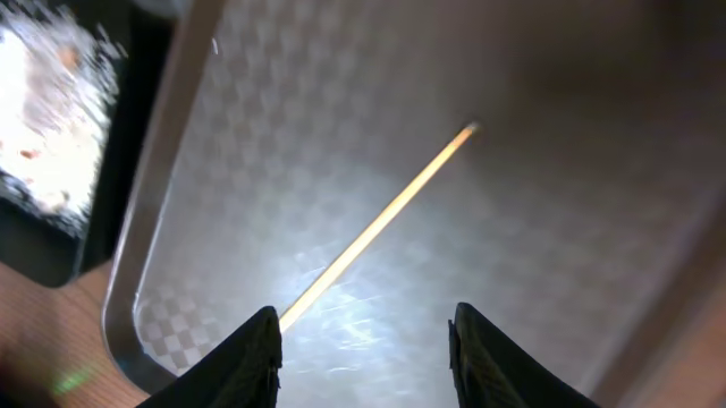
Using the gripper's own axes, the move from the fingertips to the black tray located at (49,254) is 0.213 metres left, 0.065 metres down and 0.139 metres forward.
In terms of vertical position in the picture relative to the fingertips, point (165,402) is further down.
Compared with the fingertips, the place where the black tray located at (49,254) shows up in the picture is higher.
